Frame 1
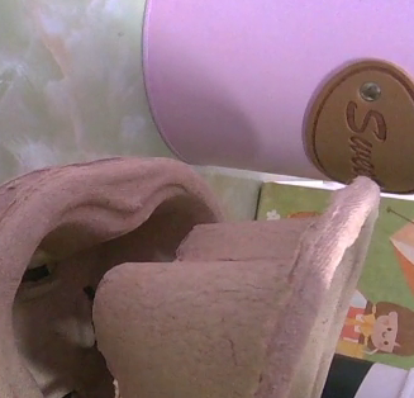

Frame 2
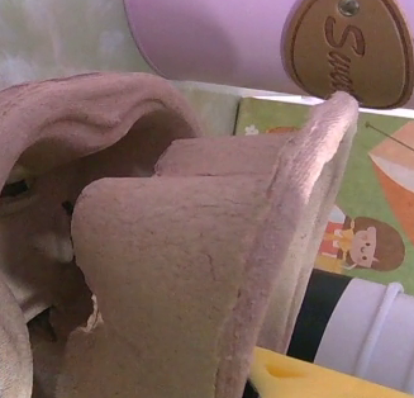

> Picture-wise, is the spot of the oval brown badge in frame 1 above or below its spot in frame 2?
Below.
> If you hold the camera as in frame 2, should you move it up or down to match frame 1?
Up.
